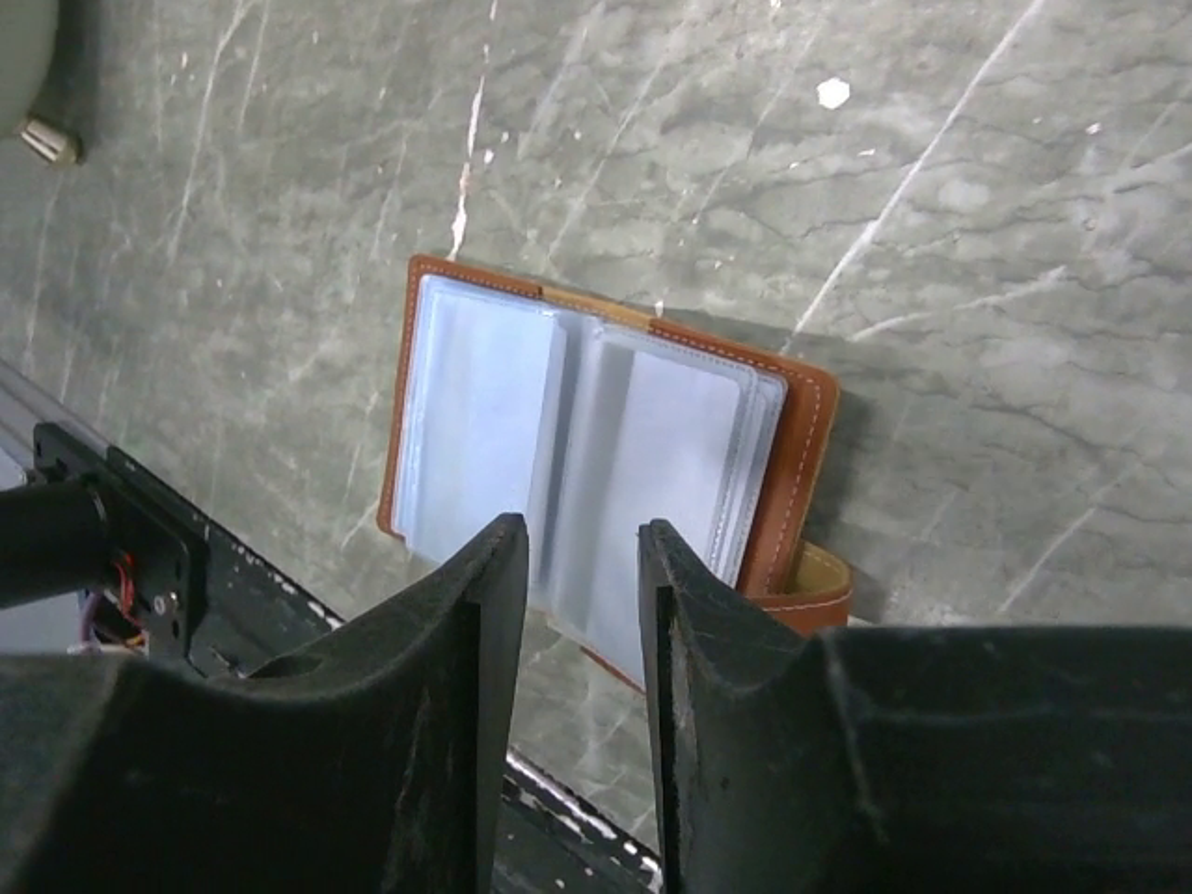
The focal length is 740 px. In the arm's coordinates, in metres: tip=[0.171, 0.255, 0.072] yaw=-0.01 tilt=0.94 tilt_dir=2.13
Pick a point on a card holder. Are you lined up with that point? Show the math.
Card holder: at (593, 418)
Spot straight below the gripper: (699, 491)
Error right in the picture ≈ -0.038 m
Error up in the picture ≈ 0.016 m
Picture right, in the arm's axes = (cos(yaw), sin(yaw)) = (cos(-0.01), sin(-0.01)) = (1.000, -0.010)
Picture up, in the arm's axes = (-sin(yaw), cos(yaw)) = (0.010, 1.000)
Move = error right × picture right + error up × picture up = -0.038 × (1.000, -0.010) + 0.016 × (0.010, 1.000) = (-0.038, 0.016) m
Goal = tip + move = (0.171, 0.255) + (-0.038, 0.016) = (0.133, 0.271) m
Length of the move = √((-0.038)² + 0.016²) = 0.041 m
Lined up (within 0.02 m)? 0.041 ≥ 0.02, so no
